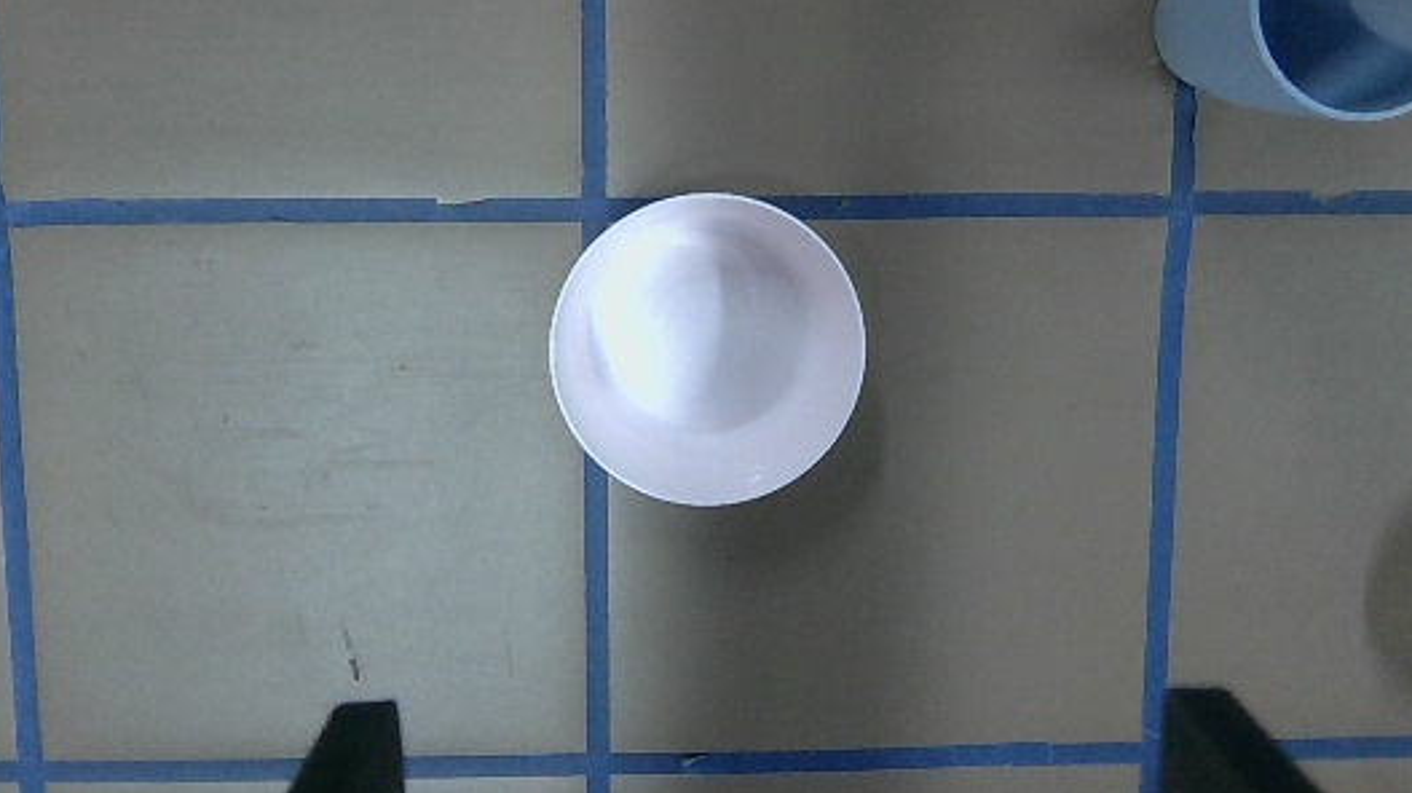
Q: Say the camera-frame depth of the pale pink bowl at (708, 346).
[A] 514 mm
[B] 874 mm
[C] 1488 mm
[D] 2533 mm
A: [A] 514 mm
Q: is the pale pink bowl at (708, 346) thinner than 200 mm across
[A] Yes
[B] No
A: [A] Yes
